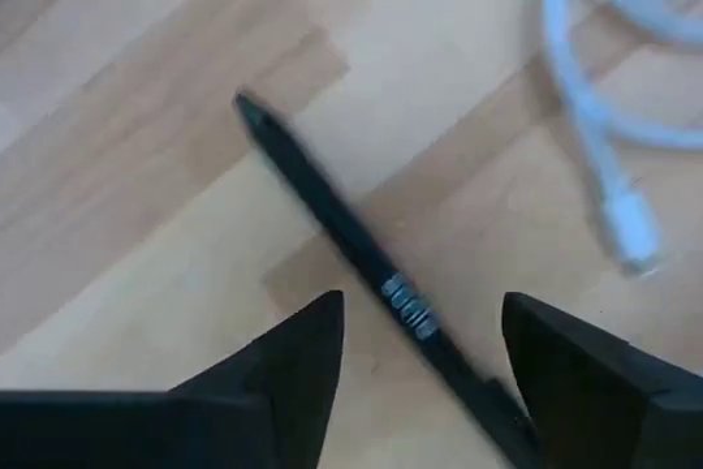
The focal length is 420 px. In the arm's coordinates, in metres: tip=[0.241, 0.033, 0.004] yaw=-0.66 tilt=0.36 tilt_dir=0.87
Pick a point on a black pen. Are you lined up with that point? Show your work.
Black pen: pixel (344, 235)
Spot straight below the gripper: (412, 309)
Offset right in the picture ≈ -0.018 m
Offset up in the picture ≈ 0.020 m
Picture right, in the arm's axes = (cos(yaw), sin(yaw)) = (cos(-0.66), sin(-0.66)) = (0.790, -0.613)
Picture up, in the arm's axes = (-sin(yaw), cos(yaw)) = (0.613, 0.790)
Move = offset right * picture right + offset up * picture up = -0.018 * (0.790, -0.613) + 0.020 * (0.613, 0.790) = (-0.002, 0.027) m
New position = tip + move = (0.241, 0.033) + (-0.002, 0.027) = (0.239, 0.060) m
Length of the move = sqrt((-0.002)^2 + 0.027^2) = 0.027 m
Lined up (within 0.02 m)? 0.027 >= 0.02, so no
